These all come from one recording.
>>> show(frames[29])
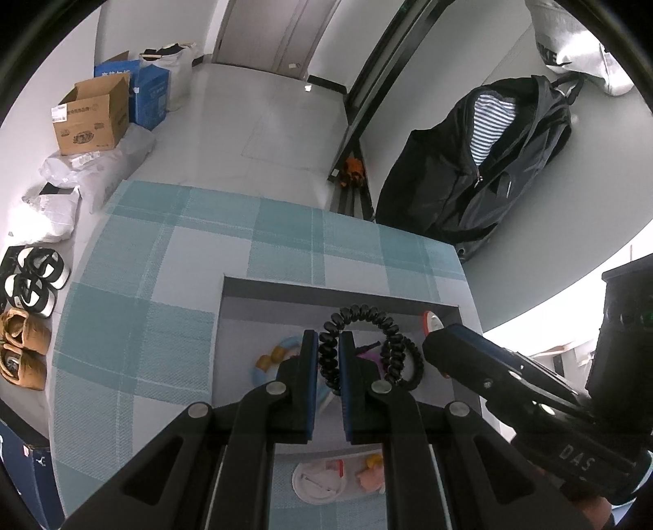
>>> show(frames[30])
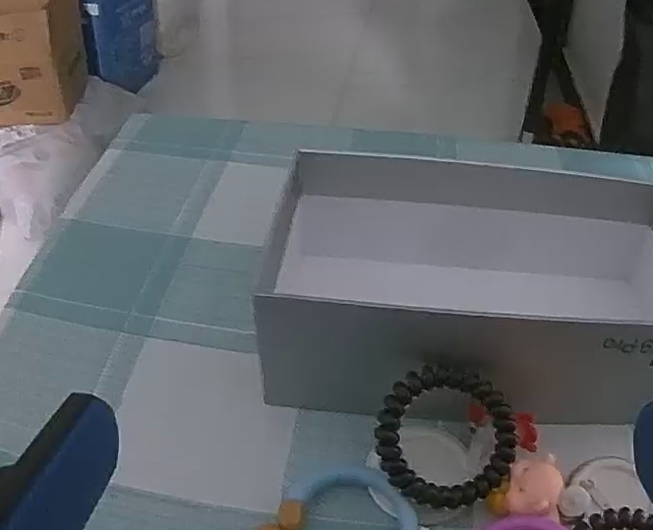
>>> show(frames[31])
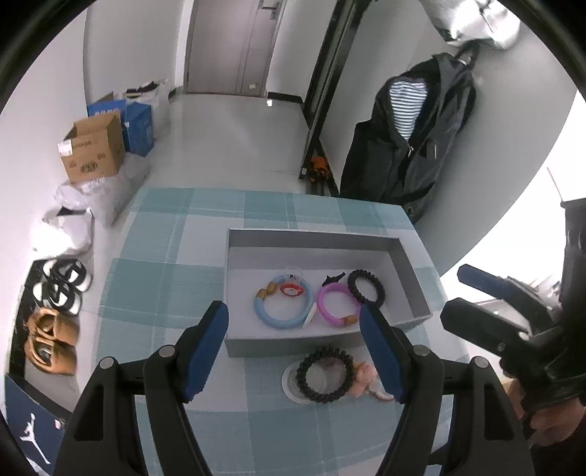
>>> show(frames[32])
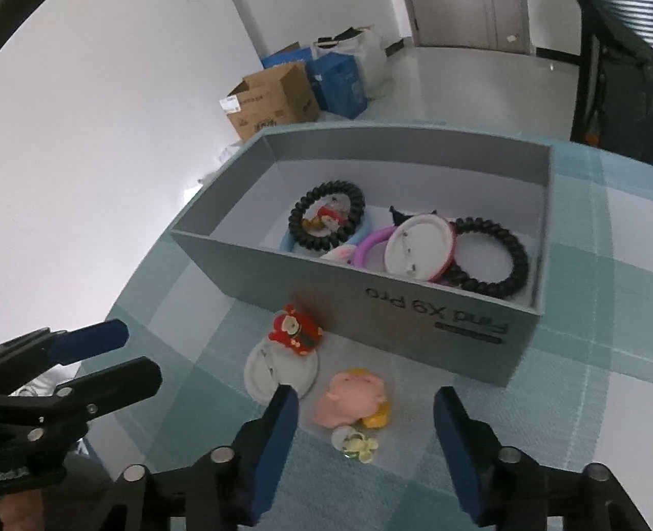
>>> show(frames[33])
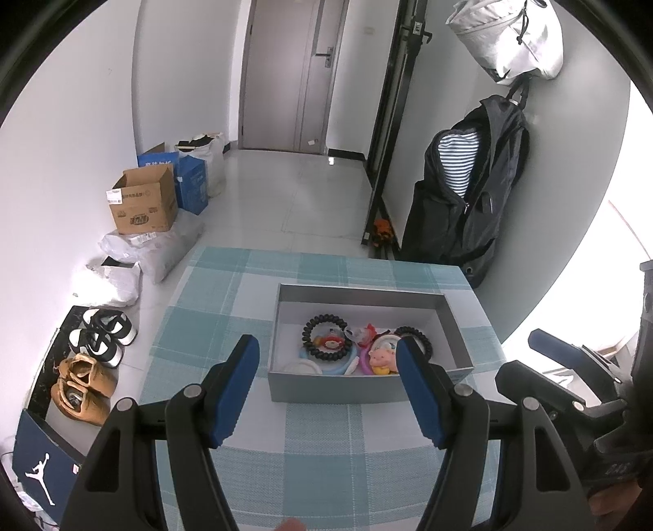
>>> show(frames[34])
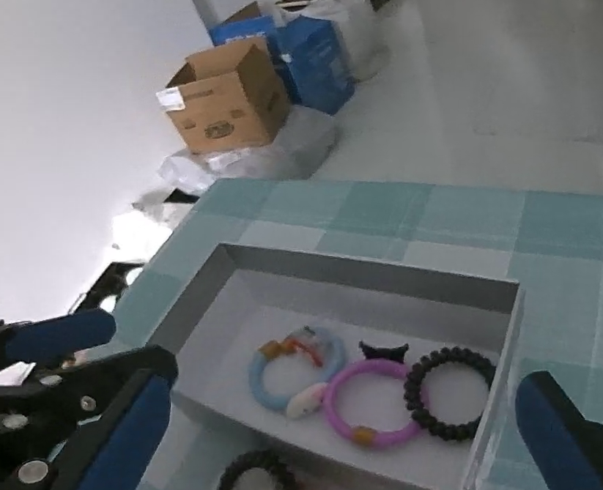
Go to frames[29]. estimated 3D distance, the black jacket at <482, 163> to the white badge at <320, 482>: 0.437 metres
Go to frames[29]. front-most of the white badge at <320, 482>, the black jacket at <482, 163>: The white badge
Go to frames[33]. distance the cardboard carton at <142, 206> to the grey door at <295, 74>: 1.827 metres
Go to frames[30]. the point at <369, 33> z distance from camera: 1.618 metres
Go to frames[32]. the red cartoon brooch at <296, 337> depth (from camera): 0.147 metres
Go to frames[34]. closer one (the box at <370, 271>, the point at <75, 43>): The box at <370, 271>
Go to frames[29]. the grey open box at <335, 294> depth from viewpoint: 0.157 metres
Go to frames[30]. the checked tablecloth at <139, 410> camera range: 0.238 metres
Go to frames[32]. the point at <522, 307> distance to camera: 0.071 metres
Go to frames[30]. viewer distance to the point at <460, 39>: 1.618 metres
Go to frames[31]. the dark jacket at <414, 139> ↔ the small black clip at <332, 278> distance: 0.329 metres
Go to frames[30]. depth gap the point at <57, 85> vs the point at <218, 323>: 0.656 metres
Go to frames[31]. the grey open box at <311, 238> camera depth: 0.213 metres
